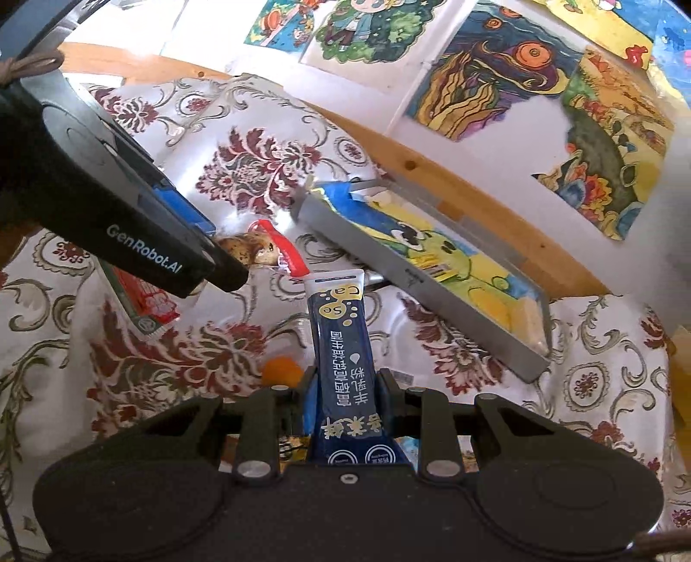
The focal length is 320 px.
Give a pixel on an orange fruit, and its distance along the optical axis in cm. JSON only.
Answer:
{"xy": [281, 370], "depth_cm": 24.7}

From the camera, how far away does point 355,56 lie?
59.5 cm

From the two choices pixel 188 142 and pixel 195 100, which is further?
pixel 195 100

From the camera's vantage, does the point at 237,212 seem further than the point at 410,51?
No

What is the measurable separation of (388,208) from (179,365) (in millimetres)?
435

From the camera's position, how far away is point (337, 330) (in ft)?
0.521

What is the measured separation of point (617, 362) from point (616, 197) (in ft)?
1.288

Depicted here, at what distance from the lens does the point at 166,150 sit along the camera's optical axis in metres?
0.352

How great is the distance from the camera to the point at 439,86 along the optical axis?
549mm

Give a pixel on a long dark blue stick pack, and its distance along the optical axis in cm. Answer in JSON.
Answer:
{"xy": [343, 346], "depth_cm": 15.0}

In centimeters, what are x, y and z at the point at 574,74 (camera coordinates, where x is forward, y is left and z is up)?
(41.9, -46.3, 46.0)

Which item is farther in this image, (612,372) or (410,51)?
(410,51)

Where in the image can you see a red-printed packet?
[138, 298]

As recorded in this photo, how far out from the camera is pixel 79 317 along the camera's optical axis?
0.550ft

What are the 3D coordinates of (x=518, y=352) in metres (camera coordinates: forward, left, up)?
(0.312, -0.182, -0.059)

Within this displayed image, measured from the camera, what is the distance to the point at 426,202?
57.2 cm

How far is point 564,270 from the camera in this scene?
1.616 ft

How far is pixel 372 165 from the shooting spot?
1.828 feet

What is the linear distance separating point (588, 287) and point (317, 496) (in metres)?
0.622

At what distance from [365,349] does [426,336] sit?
18.9cm
